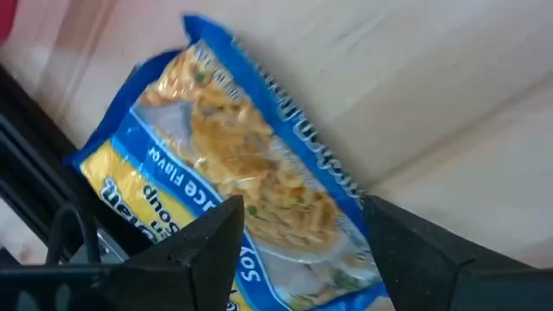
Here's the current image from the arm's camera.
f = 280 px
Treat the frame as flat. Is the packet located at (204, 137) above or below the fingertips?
Above
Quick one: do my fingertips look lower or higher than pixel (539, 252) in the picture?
Higher
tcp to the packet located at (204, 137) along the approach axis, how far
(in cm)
About 1.4 cm
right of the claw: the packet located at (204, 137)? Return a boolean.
False
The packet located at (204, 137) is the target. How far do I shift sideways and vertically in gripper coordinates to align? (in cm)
4.1 cm left; 2.4 cm up
